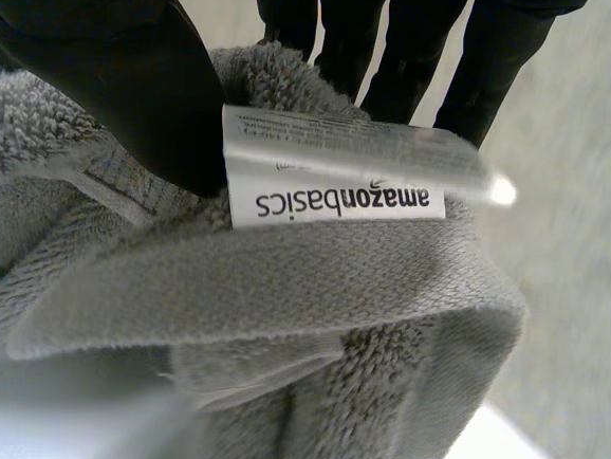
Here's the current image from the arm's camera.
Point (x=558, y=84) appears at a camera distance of 54.9 cm.
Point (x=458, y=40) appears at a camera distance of 58.9 cm.
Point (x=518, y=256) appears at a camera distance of 59.4 cm.
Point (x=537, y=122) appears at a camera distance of 56.4 cm.
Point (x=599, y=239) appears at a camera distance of 55.1 cm.
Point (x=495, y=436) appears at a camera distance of 56.9 cm.
